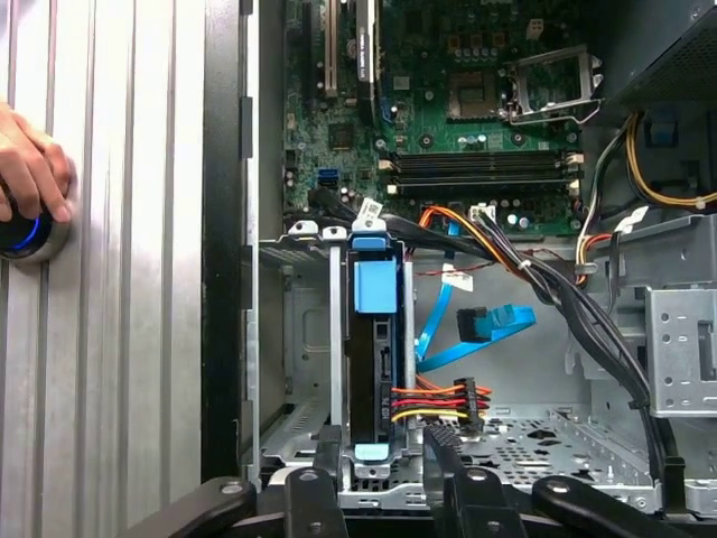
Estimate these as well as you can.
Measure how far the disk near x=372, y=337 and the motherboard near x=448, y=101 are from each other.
Approx. 23.6 cm.
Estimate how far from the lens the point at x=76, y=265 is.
Approx. 40.7 cm.
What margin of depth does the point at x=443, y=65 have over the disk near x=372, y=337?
Approx. 14.3 cm.
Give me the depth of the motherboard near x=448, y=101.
Approx. 37.0 cm.
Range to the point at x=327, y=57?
Approx. 36.6 cm.
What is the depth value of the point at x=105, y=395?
Approx. 39.7 cm.
